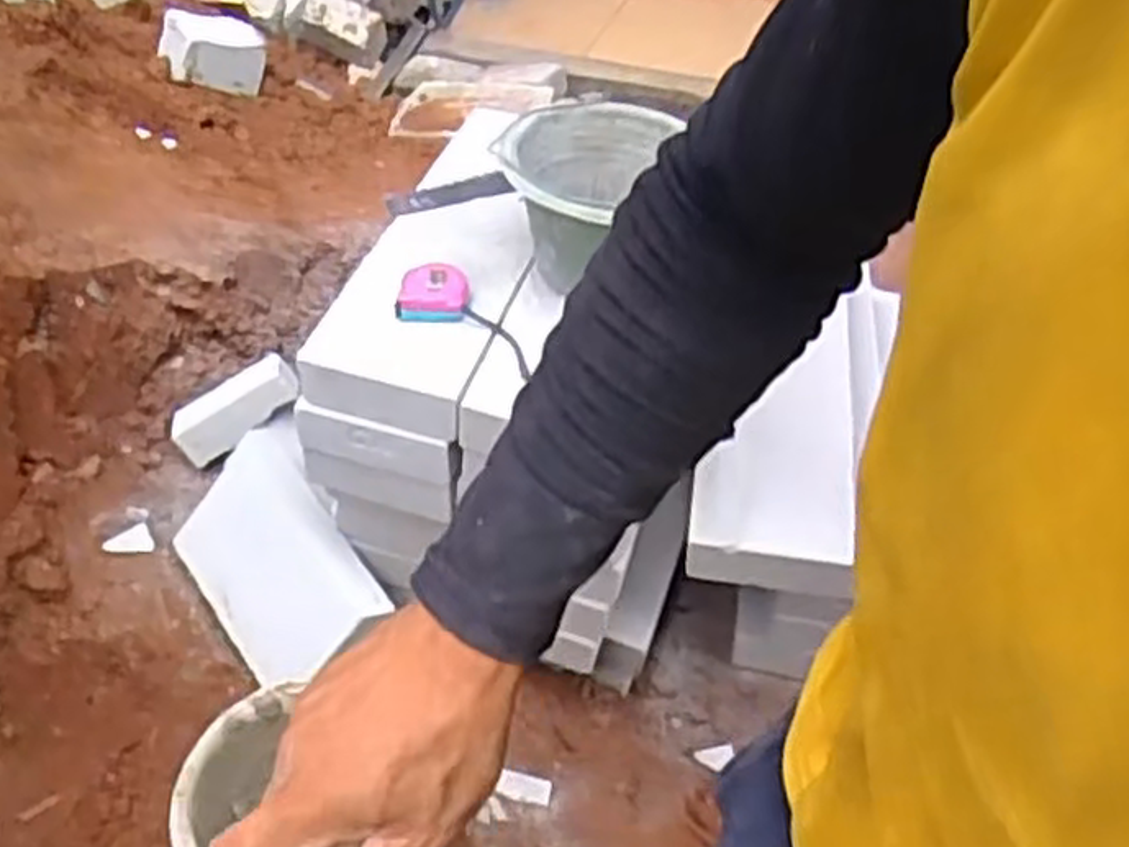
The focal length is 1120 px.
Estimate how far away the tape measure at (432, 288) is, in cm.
136.0
